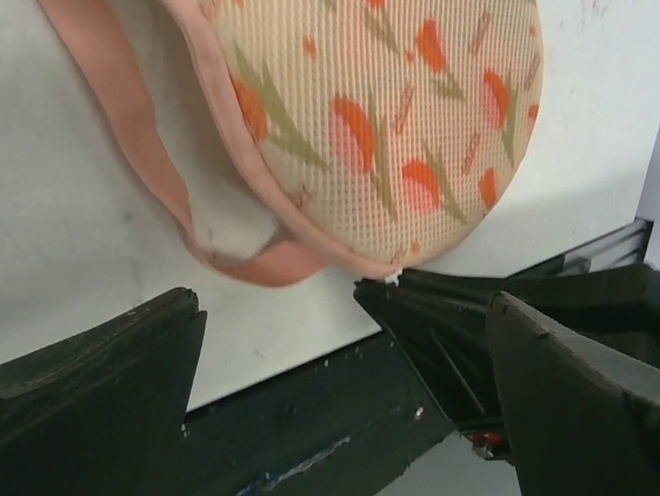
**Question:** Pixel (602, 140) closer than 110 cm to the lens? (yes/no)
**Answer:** Yes

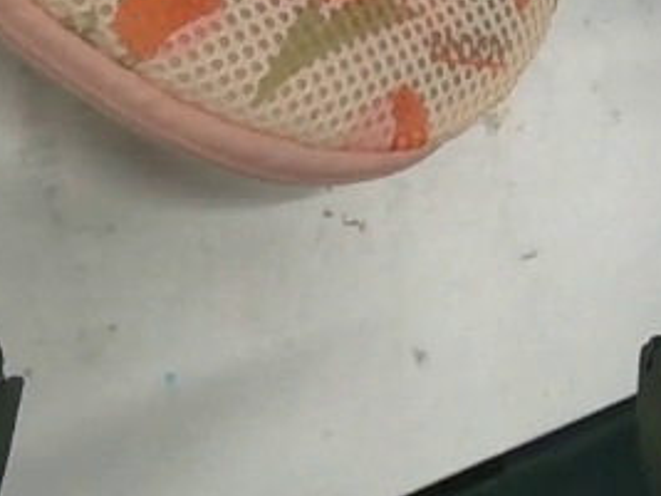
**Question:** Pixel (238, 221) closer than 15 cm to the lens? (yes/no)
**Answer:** No

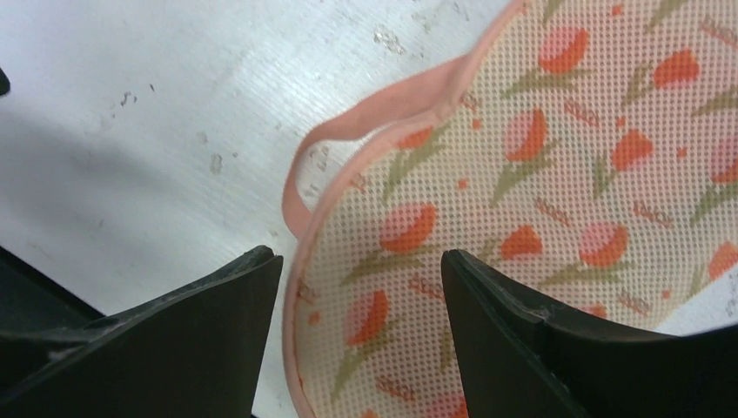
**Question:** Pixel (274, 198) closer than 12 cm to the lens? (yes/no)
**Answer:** No

